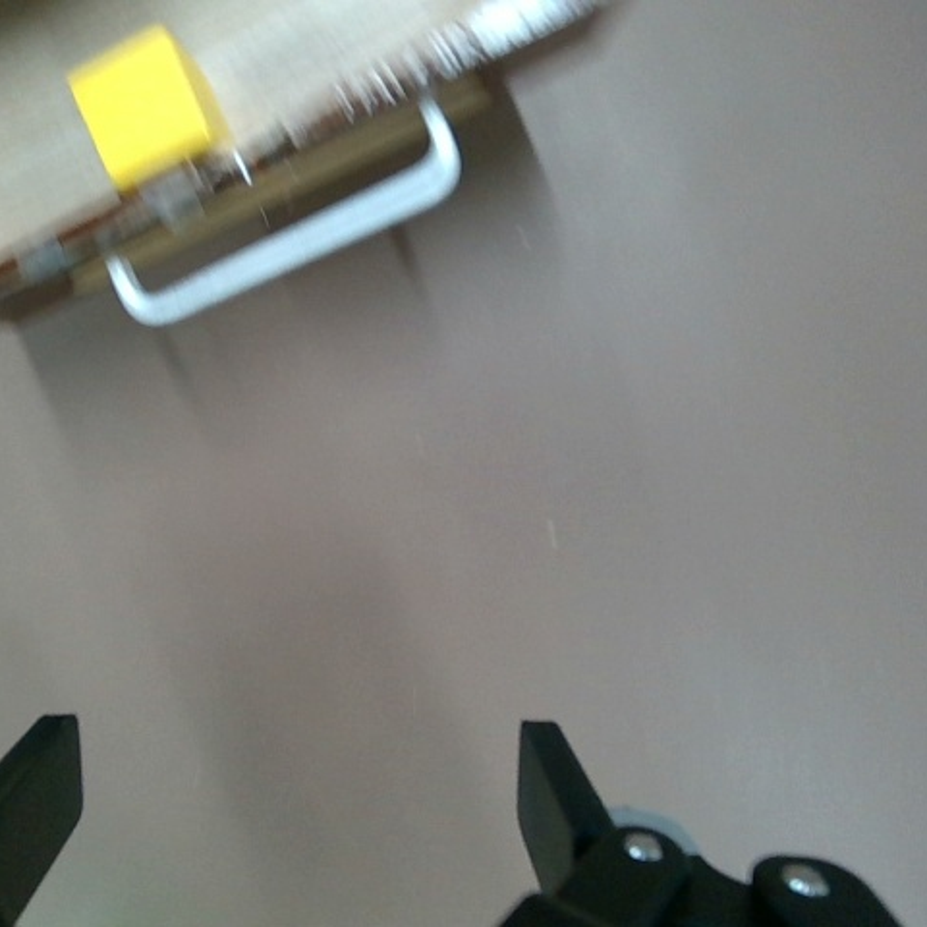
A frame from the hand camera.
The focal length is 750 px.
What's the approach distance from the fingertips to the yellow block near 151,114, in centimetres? 17.5 centimetres.
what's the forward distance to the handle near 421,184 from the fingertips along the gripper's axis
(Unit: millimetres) 165 millimetres.
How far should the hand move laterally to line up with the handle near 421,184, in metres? Right by 0.040 metres.
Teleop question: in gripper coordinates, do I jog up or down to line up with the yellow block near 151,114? Up.
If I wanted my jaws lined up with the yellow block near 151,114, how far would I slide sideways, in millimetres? Left by 74 millimetres.
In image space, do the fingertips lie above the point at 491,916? Yes.
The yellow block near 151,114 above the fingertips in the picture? Yes.
